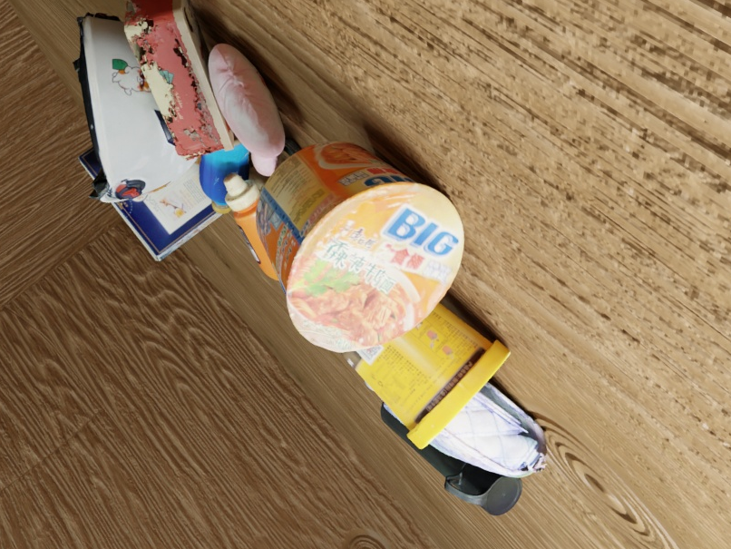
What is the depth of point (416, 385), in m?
0.693
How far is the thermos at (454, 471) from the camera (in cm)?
112.0
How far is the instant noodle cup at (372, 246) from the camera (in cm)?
66.6
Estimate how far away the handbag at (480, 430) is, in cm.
89.2
